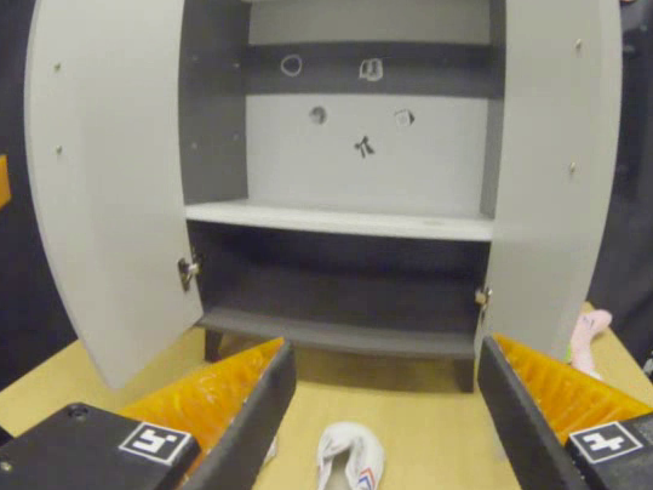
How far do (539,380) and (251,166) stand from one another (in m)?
0.749

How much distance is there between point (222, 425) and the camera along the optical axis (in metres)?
0.100

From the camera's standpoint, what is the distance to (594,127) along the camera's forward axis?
181 millimetres

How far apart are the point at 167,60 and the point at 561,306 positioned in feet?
1.883

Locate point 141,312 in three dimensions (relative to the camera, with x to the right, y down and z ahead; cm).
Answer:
(-26.2, 11.4, 49.6)

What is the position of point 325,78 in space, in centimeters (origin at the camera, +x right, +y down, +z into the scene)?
(-1.0, -35.6, 67.3)

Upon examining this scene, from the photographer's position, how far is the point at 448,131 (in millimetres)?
658

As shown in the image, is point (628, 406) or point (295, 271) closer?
point (628, 406)

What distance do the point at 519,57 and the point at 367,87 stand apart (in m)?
0.378

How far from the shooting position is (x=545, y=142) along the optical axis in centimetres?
27.0

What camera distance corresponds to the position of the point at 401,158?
2.301ft

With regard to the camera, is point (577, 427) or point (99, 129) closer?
point (577, 427)

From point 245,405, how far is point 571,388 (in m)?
0.102

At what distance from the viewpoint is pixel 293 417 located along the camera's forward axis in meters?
0.569

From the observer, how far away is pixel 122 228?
0.454 m

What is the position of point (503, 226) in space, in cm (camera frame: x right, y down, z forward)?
(20.3, -2.1, 41.2)

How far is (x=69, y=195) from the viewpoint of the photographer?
0.361 meters

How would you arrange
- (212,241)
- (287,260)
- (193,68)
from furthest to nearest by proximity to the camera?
(287,260)
(212,241)
(193,68)

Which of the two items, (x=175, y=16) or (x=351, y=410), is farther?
(x=351, y=410)

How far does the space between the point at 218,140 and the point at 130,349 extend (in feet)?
1.402

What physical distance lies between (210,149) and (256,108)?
16.7 cm

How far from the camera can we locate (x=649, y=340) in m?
0.967

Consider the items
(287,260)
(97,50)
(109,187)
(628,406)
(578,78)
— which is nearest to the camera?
(628,406)
